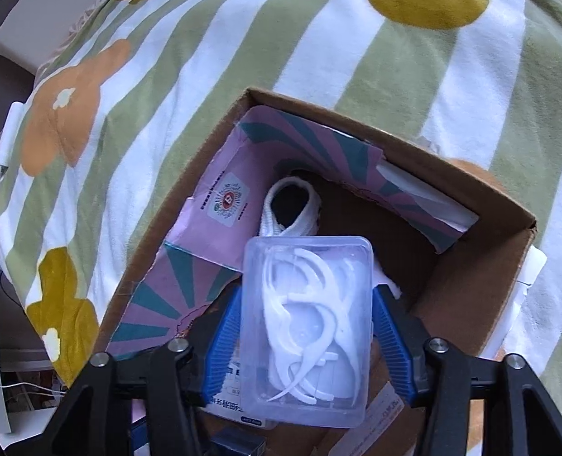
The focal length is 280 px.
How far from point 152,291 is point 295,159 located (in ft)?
0.433

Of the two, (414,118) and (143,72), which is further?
(143,72)

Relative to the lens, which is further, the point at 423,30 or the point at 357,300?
the point at 423,30

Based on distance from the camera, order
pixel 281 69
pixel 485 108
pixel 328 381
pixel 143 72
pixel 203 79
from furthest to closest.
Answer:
pixel 143 72 > pixel 203 79 > pixel 281 69 > pixel 485 108 > pixel 328 381

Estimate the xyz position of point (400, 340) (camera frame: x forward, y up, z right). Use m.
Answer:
(0.078, -0.037, 0.038)

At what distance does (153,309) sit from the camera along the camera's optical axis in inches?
6.45

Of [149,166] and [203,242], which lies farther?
[149,166]

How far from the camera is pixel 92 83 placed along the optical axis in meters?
0.312

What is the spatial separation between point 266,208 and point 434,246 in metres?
0.116

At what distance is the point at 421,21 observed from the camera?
0.582ft

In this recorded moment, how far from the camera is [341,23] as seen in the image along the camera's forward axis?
0.206 m

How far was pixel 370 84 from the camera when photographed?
0.197 meters

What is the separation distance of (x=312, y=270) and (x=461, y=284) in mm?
81

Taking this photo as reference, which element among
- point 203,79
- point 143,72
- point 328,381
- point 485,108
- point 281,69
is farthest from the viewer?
point 143,72

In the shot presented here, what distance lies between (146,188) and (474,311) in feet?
0.980

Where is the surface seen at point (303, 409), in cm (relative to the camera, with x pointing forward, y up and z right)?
(9.8, -7.7, 0.8)

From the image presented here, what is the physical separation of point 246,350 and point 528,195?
0.725 ft

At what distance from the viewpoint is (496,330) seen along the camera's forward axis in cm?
7.8

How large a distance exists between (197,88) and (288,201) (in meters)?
0.186

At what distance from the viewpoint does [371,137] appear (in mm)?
115

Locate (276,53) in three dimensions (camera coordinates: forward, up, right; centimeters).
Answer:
(23.0, 16.9, -0.8)

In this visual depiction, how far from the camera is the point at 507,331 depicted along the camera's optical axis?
7.7cm

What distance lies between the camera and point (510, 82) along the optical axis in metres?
0.148
